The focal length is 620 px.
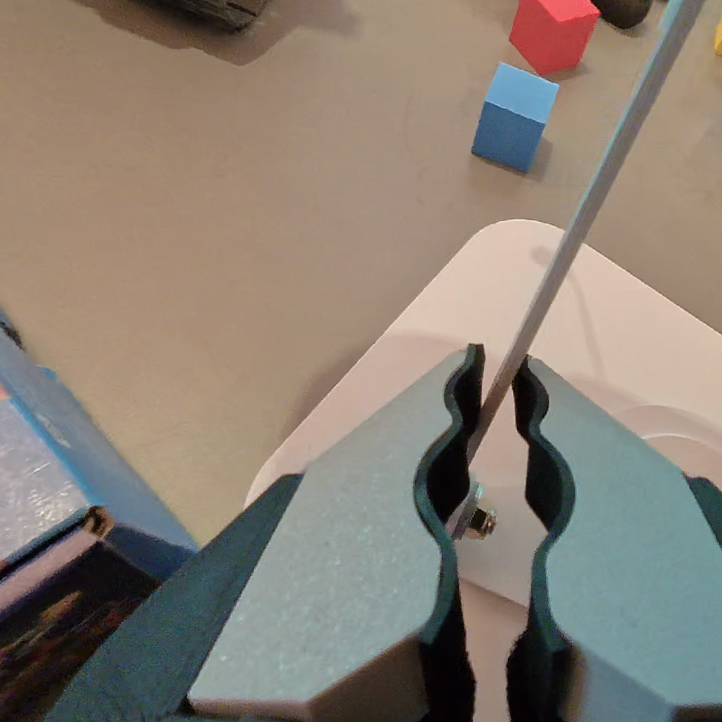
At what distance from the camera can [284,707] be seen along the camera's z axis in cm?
6.3

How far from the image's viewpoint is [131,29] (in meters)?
0.271

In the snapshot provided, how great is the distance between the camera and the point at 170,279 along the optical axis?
216mm

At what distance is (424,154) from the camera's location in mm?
253

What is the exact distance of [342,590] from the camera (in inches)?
2.97

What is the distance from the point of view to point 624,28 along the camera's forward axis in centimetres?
30.9

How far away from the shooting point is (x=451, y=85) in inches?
10.82
